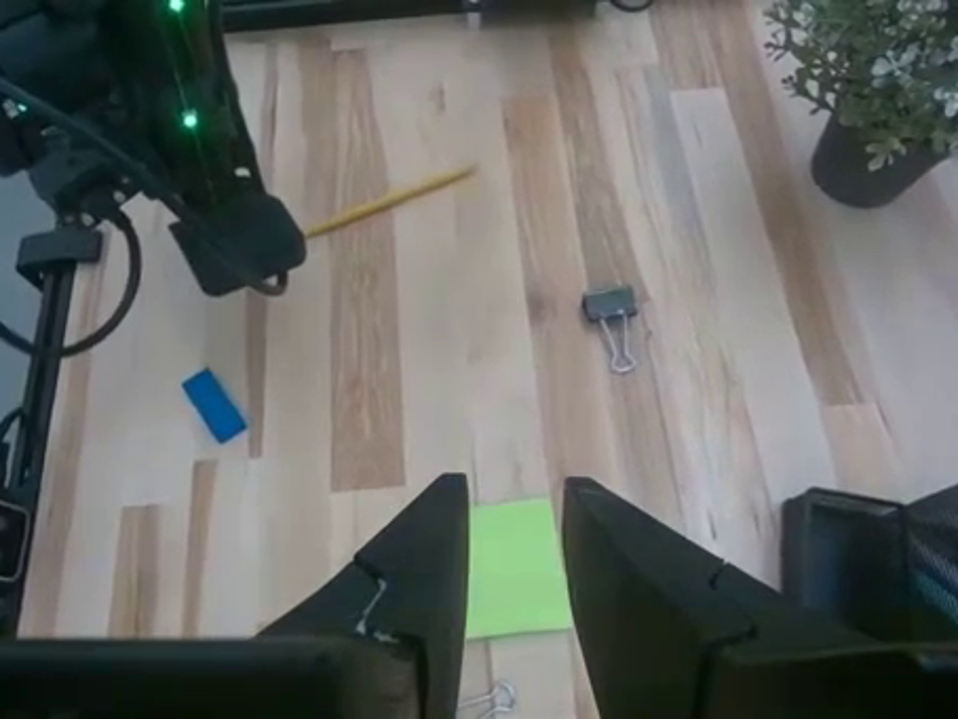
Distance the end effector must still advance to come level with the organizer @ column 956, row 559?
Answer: approx. 0.186 metres
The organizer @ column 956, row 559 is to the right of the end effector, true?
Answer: yes
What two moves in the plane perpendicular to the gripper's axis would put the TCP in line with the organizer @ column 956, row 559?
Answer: 0.238 metres to the right; 0.143 metres down
